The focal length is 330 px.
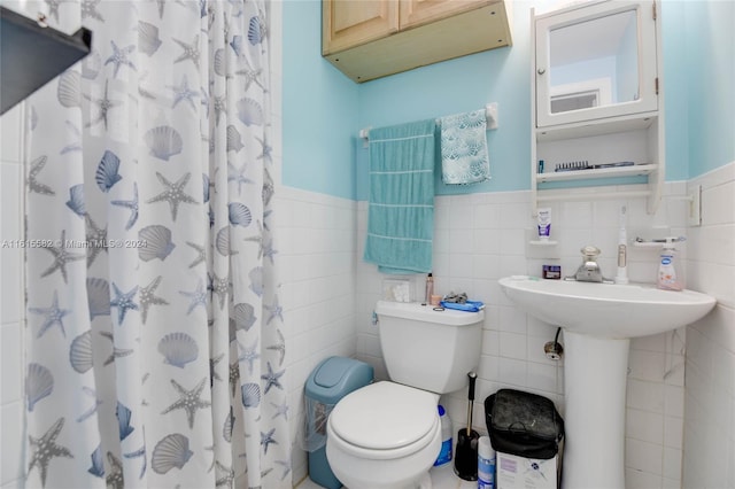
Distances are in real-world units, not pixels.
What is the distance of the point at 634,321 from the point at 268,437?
126 centimetres

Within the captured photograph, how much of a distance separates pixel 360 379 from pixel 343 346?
279 mm

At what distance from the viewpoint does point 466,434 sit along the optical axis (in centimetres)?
151

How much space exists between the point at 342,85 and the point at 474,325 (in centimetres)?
140

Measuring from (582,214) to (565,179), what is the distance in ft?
0.53

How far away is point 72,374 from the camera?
2.23 ft

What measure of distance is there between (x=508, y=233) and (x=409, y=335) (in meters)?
0.66

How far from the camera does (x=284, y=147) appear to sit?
4.55ft

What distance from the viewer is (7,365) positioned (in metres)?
0.64

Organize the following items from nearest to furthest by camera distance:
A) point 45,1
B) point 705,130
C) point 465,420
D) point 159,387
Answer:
point 45,1 → point 159,387 → point 705,130 → point 465,420

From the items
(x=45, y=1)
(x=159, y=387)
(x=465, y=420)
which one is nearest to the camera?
(x=45, y=1)

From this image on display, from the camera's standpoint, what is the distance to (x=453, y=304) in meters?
1.51

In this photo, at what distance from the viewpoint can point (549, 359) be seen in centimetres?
144

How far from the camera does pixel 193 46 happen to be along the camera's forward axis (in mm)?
901

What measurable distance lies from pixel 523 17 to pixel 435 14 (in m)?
0.46

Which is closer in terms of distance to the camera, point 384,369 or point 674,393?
point 674,393

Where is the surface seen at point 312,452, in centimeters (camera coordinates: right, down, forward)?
(-24, 93, 146)

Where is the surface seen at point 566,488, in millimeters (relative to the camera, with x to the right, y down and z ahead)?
(745, 912, 1231)

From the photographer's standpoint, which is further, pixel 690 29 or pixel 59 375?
pixel 690 29

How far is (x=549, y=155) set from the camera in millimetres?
1467

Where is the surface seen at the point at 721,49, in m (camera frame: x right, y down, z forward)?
(1.08, -0.60, 1.01)

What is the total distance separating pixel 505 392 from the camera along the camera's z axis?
4.76ft

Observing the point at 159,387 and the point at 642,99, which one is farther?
the point at 642,99
